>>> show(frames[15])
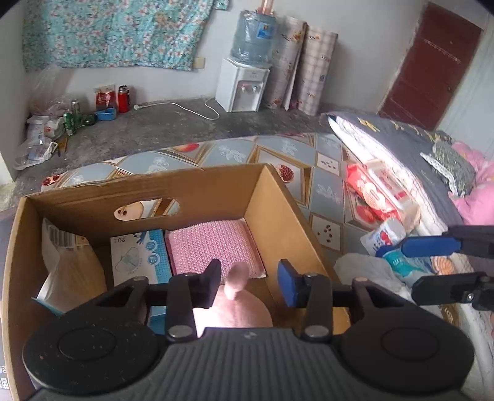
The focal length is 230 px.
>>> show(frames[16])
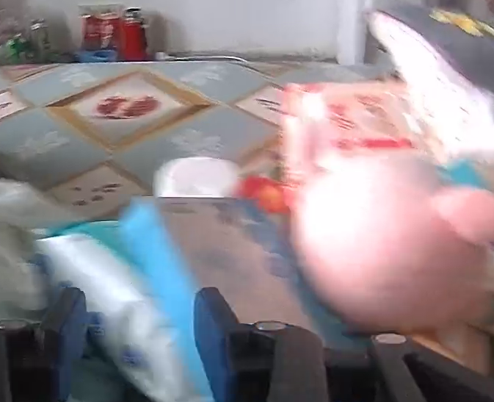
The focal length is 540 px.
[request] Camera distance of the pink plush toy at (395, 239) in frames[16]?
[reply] That's 212 mm.
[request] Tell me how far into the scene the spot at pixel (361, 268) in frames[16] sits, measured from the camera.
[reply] The spot at pixel (361, 268) in frames[16] sits about 220 mm away.
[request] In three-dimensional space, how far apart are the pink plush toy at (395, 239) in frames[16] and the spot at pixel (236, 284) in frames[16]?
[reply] Around 66 mm, point to point.
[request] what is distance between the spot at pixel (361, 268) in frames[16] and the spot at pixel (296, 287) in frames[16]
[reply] My estimate is 33 mm.
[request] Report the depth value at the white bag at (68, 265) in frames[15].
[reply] It's about 169 mm away.
